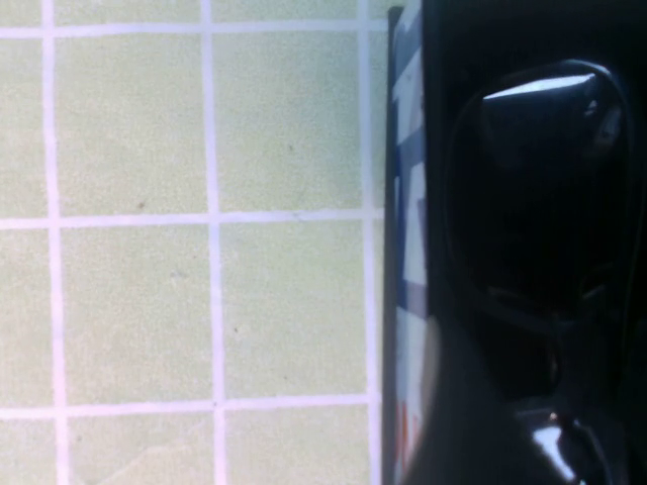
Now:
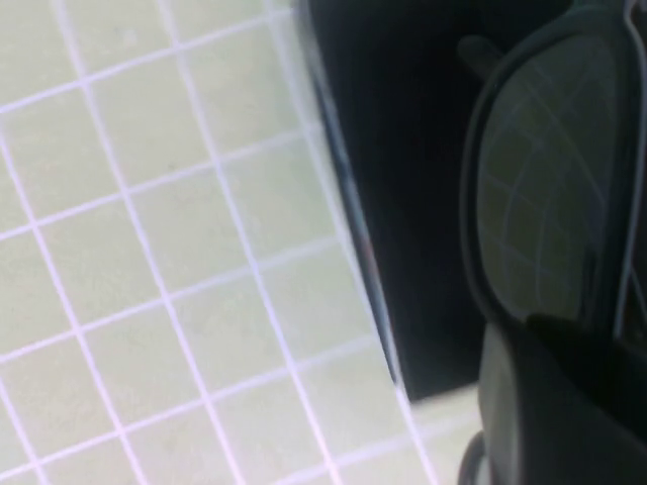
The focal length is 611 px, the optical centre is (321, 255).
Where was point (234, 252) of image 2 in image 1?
[196, 367]
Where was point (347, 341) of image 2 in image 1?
out of view
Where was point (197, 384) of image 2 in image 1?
out of view
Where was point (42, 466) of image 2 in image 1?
out of view
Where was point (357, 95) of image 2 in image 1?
[473, 194]
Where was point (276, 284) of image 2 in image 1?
[245, 438]
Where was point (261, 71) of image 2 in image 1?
[331, 109]
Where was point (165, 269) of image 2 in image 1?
[79, 360]
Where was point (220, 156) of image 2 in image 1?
[226, 214]
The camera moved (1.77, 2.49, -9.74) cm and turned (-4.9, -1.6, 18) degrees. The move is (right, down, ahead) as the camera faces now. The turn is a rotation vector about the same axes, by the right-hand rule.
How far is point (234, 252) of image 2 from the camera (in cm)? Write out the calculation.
Same point in image 1: (196, 367)
Lens distortion: small
With the camera's turn undone = (196, 367) rotated by (4.9, 1.6, -18) degrees = (247, 344)
Shift in y = 344 - 252 = 92 px
Pixels from centre = 344 - 255 = 89 px
Depth = (focal length * move down - pixels from centre * move ahead) / shift = (611 * 2.49 - 89 * (-9.74)) / 92 = (1521.39 - (-866.86)) / 92 = 2388.25 / 92 = 26.0 cm
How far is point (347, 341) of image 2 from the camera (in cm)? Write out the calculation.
Same point in image 1: out of view, so can't triangulate
Depth by eye ≈ 27.2 cm
